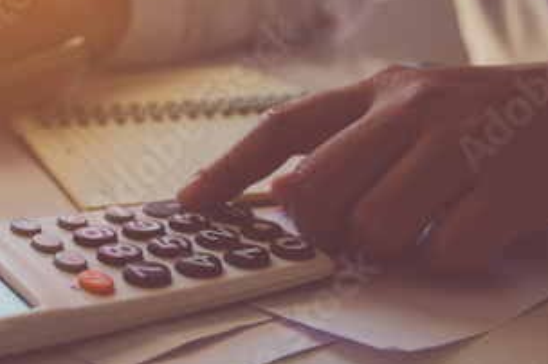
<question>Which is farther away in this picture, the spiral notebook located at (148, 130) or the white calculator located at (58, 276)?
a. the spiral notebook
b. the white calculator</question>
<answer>a</answer>
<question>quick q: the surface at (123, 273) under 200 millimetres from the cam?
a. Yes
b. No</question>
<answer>b</answer>
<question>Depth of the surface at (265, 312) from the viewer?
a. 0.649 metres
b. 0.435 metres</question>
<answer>b</answer>
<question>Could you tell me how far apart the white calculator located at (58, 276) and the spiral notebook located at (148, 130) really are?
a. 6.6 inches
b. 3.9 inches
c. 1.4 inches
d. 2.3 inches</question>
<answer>a</answer>
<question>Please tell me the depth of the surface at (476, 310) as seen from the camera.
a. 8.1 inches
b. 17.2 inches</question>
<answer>b</answer>
